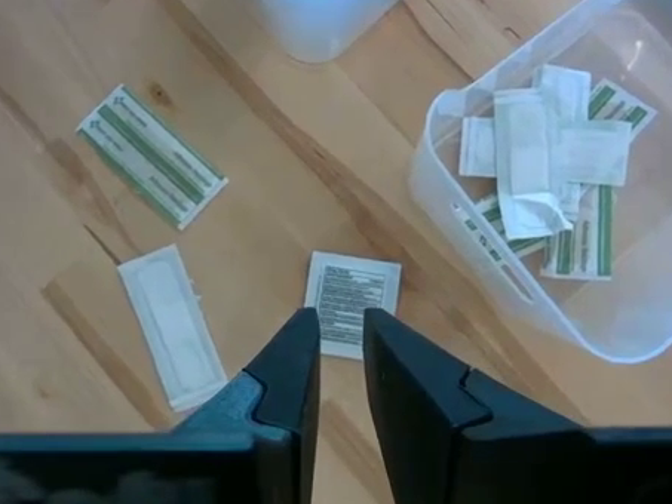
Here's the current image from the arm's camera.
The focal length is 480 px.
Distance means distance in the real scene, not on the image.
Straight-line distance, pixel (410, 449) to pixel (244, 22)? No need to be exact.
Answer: They're about 277 millimeters apart.
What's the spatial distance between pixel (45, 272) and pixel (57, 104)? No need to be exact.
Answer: 100 millimeters or so.
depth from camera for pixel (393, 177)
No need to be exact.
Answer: Somewhere near 284 millimeters.
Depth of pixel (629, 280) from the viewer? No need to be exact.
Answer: 286 millimeters.
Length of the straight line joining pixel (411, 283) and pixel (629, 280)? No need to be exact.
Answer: Looks like 126 millimeters.
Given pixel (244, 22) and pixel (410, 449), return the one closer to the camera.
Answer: Should be pixel (410, 449).
